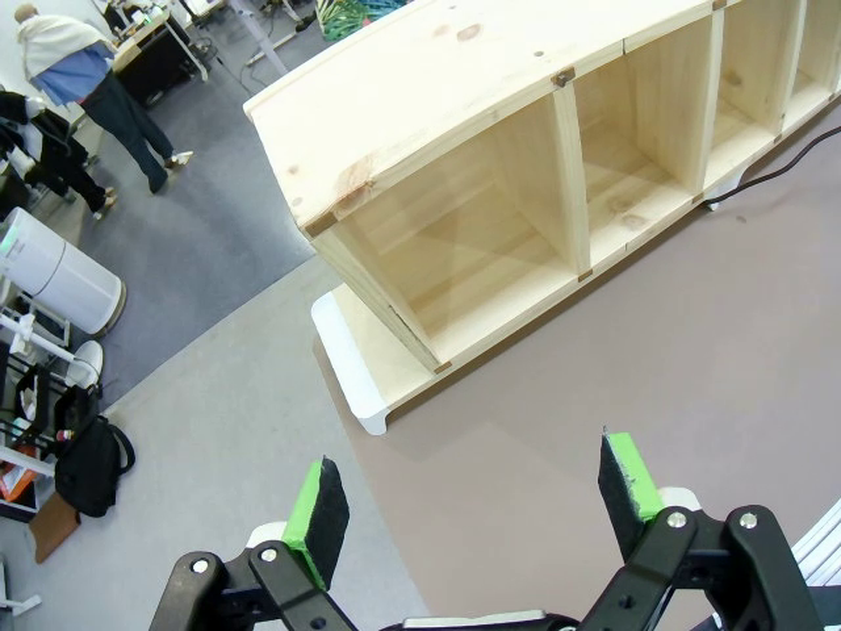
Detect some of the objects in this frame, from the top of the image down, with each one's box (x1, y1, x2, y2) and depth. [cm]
- wooden shelf: [704, 0, 800, 189]; 39.7 cm
- wooden desk: [112, 9, 208, 82]; 276.6 cm
- wooden shelf: [576, 18, 714, 266]; 50.4 cm
- black cable: [192, 37, 218, 66]; 337.9 cm
- wooden shelf: [343, 95, 585, 364]; 57.7 cm
- white cylindrical trash can: [0, 208, 125, 335]; 200.6 cm
- black backpack: [55, 415, 135, 517]; 177.3 cm
- brown cardboard piece: [29, 493, 80, 564]; 185.1 cm

